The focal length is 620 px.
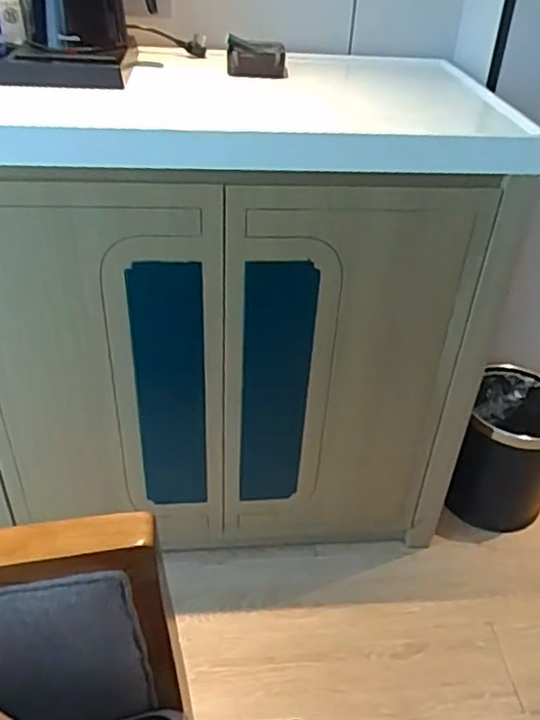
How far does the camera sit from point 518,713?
1.029 m

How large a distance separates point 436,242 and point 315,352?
0.822 ft

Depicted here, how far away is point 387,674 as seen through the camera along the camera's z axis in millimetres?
1069

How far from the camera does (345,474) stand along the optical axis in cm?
110.1

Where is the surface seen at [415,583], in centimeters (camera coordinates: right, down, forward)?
(27.9, 42.5, 120.4)

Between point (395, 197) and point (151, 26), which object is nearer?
point (395, 197)

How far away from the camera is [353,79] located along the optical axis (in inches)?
39.77

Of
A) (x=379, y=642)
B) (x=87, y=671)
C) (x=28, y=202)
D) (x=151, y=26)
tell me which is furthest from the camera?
(x=379, y=642)

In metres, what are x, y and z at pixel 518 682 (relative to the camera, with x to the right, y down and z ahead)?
(0.421, 0.541, 1.072)

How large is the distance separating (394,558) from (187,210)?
829mm

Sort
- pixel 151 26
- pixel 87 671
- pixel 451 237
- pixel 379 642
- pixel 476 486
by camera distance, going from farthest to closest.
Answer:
1. pixel 476 486
2. pixel 379 642
3. pixel 151 26
4. pixel 451 237
5. pixel 87 671

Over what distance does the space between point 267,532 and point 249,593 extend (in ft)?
0.373

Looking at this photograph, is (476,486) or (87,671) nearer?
(87,671)

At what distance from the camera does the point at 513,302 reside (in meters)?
1.499

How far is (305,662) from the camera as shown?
107.4 centimetres

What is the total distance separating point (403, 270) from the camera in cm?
85.7

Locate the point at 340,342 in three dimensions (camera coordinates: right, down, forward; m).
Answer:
(0.108, -0.028, 0.940)

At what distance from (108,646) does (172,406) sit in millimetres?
492

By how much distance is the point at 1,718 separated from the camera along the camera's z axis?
0.426 metres

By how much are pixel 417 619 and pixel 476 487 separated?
27.4 centimetres

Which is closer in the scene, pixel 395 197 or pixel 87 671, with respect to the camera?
pixel 87 671

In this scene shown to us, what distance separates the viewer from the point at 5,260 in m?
0.799

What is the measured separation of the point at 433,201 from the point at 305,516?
2.078 ft
